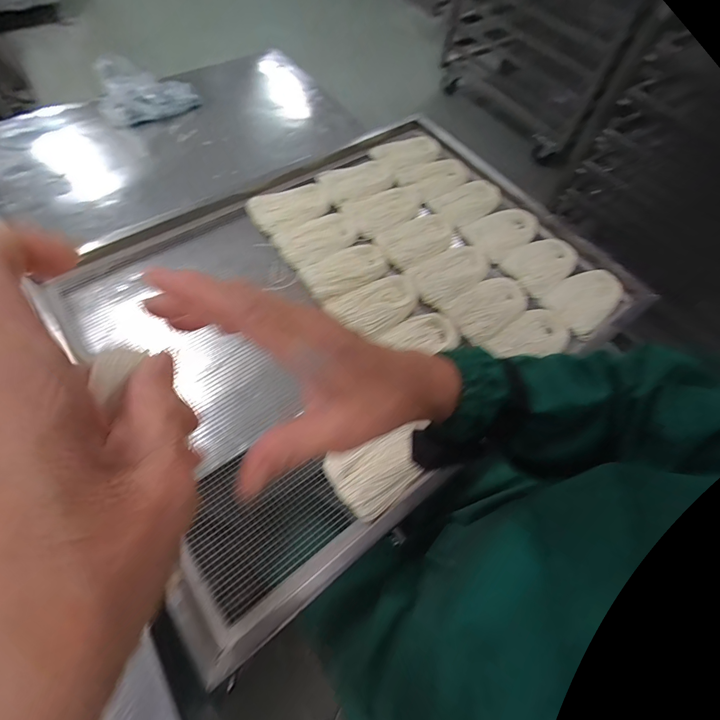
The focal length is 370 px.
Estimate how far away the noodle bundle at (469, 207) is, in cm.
69.0
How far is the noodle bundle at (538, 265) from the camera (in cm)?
63.8
